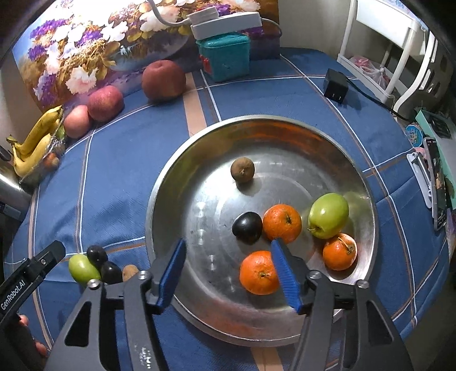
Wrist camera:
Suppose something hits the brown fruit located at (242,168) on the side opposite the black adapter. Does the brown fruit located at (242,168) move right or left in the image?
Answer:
right
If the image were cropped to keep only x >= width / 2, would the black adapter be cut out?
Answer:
no
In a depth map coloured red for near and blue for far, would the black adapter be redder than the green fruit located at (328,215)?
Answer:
no
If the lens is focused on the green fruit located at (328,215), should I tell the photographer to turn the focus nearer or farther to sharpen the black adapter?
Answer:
farther
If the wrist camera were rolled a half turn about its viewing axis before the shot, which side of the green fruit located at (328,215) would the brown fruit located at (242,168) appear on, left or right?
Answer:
right
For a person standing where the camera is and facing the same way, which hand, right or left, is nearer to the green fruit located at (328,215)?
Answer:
right
